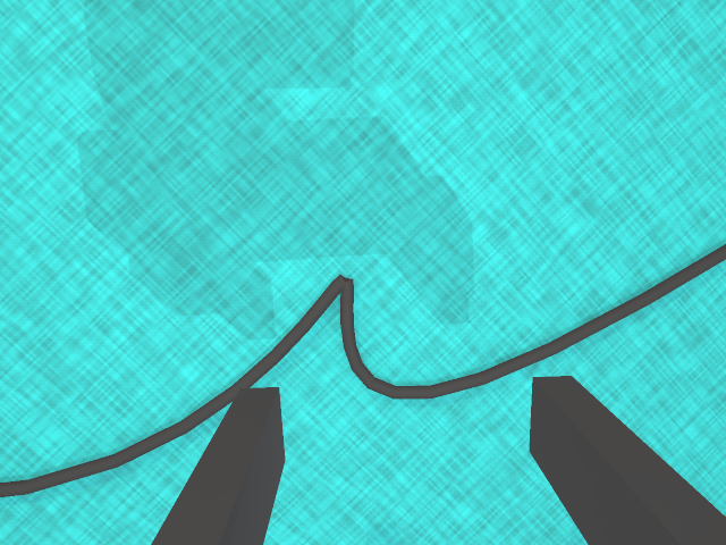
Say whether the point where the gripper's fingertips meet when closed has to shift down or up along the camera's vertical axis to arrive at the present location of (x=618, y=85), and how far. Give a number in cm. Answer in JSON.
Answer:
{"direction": "up", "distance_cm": 11.1}

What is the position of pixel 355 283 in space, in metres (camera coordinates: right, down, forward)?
(-0.003, 0.004, 0.168)

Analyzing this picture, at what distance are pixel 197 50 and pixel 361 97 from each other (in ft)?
0.202

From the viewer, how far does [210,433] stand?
16.7cm

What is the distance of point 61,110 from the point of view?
0.155 meters

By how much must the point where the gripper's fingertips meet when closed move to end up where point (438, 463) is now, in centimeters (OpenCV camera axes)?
(1.9, 4.0, 6.4)

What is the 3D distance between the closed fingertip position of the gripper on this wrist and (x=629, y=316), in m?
0.119

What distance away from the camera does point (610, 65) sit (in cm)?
16.9

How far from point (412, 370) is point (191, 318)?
0.289 ft

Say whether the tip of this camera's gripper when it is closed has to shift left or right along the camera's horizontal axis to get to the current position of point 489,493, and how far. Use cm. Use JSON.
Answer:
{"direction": "right", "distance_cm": 4.1}

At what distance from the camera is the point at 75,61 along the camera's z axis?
15.4 centimetres

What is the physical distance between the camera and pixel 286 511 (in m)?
0.172

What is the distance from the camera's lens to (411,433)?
17.4 cm

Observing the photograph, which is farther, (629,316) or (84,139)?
(629,316)

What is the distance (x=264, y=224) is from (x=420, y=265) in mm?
62

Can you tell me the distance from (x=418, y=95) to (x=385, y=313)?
3.33 inches

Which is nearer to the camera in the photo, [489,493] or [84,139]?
[84,139]

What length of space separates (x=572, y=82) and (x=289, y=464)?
7.35 inches

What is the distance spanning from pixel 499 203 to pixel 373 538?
14.4cm

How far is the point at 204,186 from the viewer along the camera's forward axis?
0.161 meters

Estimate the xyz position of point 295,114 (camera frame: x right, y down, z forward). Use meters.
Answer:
(-0.025, -0.059, 0.161)

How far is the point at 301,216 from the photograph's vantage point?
16.4 cm

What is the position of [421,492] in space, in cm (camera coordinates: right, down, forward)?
(2.4, 8.9, 17.6)

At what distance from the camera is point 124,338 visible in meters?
0.162
